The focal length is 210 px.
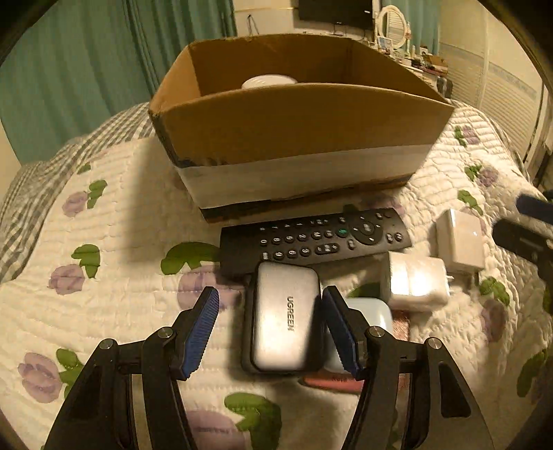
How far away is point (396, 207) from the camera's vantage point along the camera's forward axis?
0.172 m

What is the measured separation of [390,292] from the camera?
0.382ft

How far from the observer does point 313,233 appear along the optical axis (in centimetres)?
15.0

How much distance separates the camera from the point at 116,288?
5.28 inches

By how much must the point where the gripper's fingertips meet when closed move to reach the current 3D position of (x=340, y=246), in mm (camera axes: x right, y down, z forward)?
(52, -28, 14)

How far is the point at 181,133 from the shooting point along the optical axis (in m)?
0.091

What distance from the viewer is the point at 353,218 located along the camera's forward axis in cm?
15.5

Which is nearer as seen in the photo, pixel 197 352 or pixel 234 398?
pixel 197 352

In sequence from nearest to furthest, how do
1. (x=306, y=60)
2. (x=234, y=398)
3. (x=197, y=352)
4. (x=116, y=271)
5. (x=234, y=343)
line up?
(x=197, y=352), (x=234, y=398), (x=234, y=343), (x=116, y=271), (x=306, y=60)

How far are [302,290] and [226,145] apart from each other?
0.294 feet

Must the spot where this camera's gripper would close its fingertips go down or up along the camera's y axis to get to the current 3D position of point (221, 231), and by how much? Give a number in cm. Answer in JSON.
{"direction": "up", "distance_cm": 3.9}

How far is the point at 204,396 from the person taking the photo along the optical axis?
97mm

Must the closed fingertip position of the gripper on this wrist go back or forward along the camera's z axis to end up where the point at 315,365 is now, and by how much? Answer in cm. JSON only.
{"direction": "back", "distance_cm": 3.6}

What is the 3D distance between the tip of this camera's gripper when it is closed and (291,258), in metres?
0.029

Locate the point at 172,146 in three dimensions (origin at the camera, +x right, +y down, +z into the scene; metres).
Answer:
(-0.050, -0.047, 0.097)

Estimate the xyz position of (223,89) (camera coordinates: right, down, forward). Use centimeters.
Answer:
(-5.8, -19.0, 22.1)

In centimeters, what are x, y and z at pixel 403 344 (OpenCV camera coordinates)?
(5.7, 4.5, 6.8)

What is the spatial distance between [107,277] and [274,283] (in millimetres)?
140

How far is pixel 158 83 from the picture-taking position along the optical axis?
57.38 inches

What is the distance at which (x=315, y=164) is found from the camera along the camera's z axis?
13.0 cm

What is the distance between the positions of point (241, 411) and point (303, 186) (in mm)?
156

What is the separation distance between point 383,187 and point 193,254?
18.3cm

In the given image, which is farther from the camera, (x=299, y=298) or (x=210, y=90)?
(x=210, y=90)

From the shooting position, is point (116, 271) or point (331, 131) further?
point (116, 271)

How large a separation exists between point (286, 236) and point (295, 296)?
5.0 cm

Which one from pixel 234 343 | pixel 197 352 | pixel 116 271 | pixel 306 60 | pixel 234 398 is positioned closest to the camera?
pixel 197 352

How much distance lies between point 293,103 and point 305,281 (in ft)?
0.318
